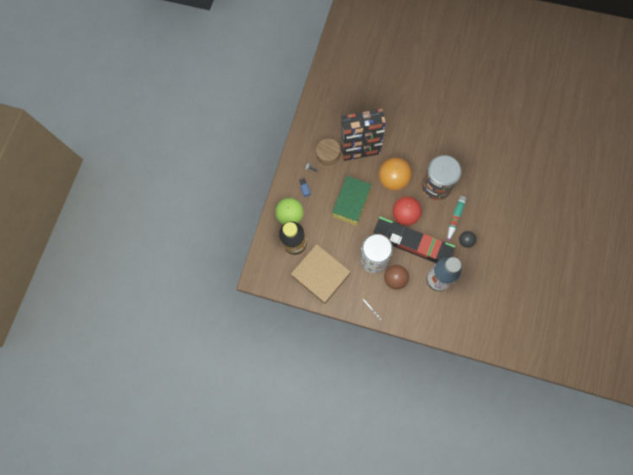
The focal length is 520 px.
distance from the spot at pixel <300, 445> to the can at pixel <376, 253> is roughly 1.09 m
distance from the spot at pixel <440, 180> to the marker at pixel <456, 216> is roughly 0.12 m
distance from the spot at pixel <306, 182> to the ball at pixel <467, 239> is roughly 0.41 m
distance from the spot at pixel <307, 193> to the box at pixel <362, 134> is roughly 0.20 m
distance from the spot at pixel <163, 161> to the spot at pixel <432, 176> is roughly 1.41 m
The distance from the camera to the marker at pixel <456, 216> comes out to 1.24 m.
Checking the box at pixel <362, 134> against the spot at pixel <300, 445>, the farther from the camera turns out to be the spot at pixel <300, 445>.
